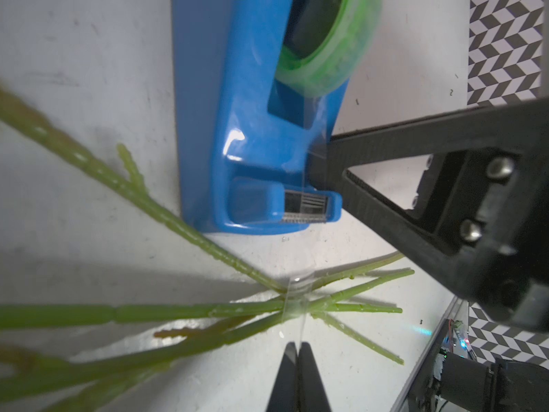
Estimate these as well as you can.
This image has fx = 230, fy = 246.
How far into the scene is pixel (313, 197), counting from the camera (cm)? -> About 8.5 centimetres
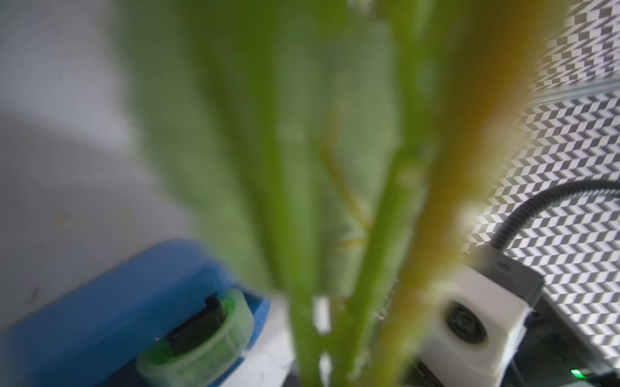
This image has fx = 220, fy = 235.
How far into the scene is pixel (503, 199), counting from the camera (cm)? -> About 84.2 centimetres
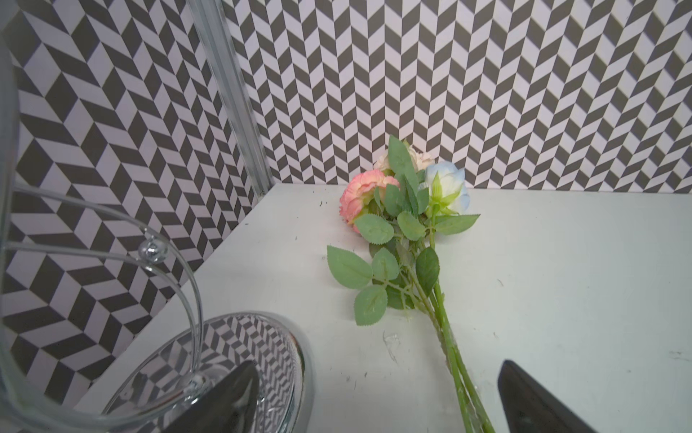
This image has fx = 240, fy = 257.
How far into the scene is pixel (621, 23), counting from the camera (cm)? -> About 31.4 centimetres
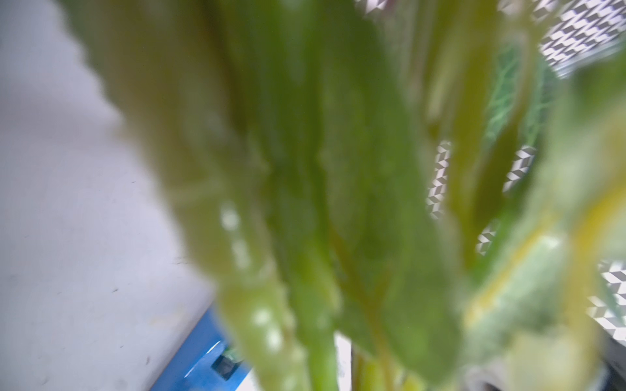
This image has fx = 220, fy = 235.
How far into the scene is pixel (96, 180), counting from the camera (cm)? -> About 18.5 centimetres
